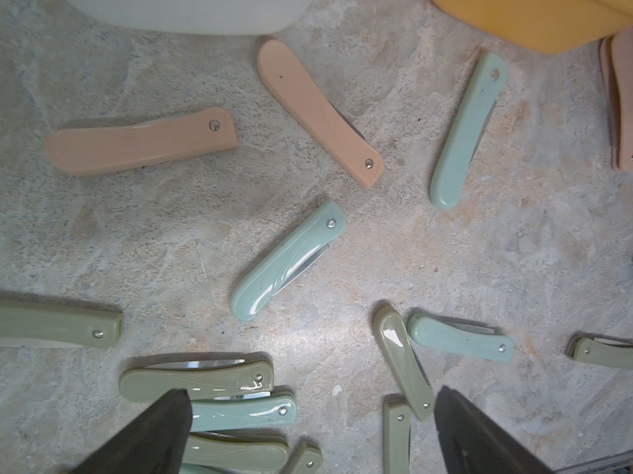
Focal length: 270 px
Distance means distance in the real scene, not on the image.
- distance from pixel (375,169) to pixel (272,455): 205 mm
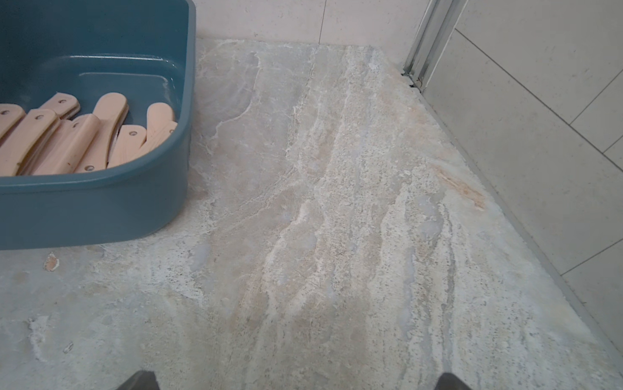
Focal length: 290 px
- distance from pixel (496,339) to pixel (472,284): 35 mm
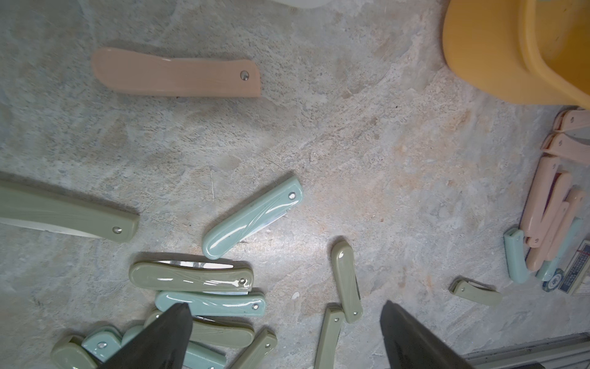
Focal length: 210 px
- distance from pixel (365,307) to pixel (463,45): 256 mm
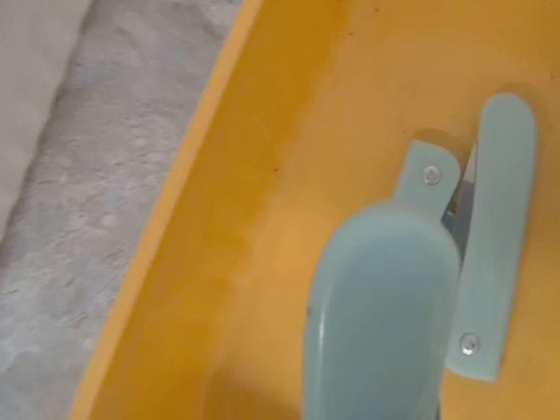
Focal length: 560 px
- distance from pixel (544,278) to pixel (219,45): 158 mm
